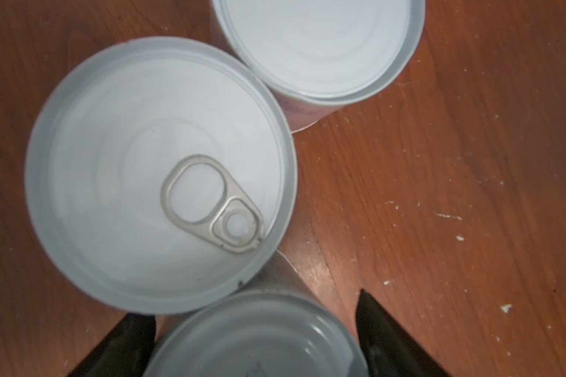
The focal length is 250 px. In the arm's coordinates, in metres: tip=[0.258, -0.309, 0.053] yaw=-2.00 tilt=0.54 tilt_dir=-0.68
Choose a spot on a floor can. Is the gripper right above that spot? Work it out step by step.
Floor can: at (244, 326)
Going straight down, the gripper lands at: (254, 309)
Offset right in the picture ~ -0.006 m
Offset up in the picture ~ 0.008 m, ignoring height (the point only appears below the landing spot because of the viewpoint)
Picture right, in the arm's axes = (cos(yaw), sin(yaw)) = (cos(-2.00), sin(-2.00)) = (-0.416, -0.909)
Picture up, in the arm's axes = (-sin(yaw), cos(yaw)) = (0.909, -0.416)
Move = offset right * picture right + offset up * picture up = -0.006 * (-0.416, -0.909) + 0.008 * (0.909, -0.416) = (0.010, 0.002) m
Target = tip + move = (0.258, -0.309) + (0.010, 0.002) = (0.268, -0.307) m
Length of the move = sqrt(0.010**2 + 0.002**2) = 0.010 m
Lined up (within 0.02 m)? 0.010 < 0.02, so yes
